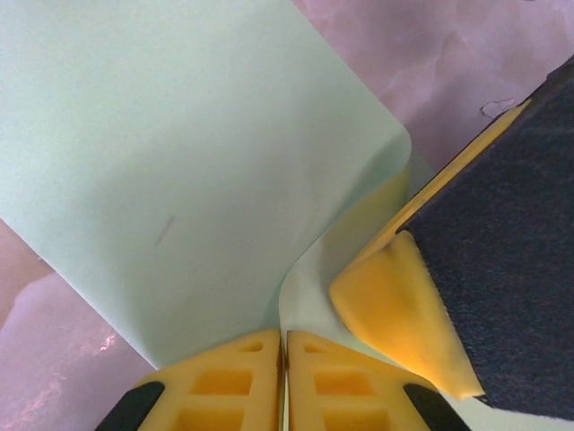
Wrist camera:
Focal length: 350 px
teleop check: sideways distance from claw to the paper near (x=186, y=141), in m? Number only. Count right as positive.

-0.026

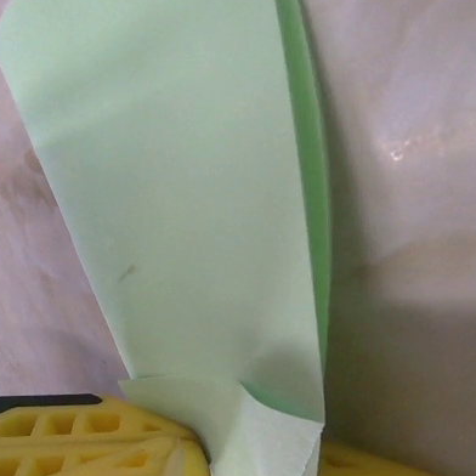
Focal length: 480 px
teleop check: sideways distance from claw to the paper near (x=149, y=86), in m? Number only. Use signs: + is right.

-0.017

